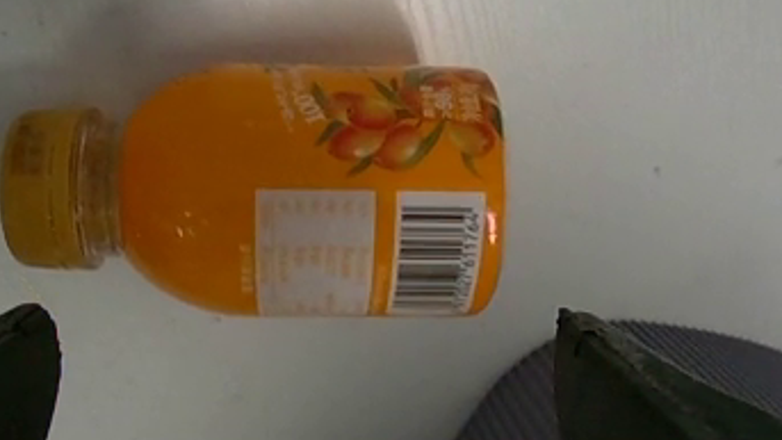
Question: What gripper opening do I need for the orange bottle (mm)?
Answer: ~58 mm

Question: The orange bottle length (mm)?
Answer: ~115 mm

